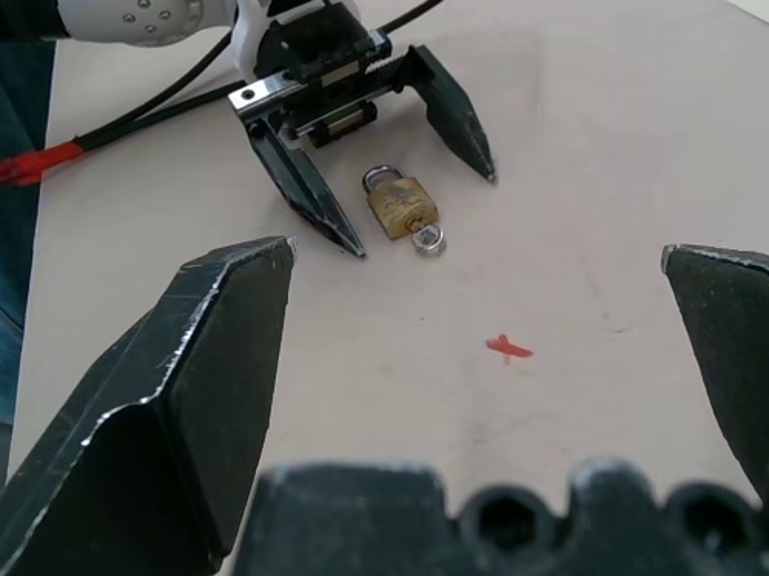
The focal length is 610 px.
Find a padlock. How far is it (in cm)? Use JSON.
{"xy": [402, 207], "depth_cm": 25.9}
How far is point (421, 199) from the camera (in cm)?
26.3
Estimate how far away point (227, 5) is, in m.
0.31
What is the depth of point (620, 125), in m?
0.29
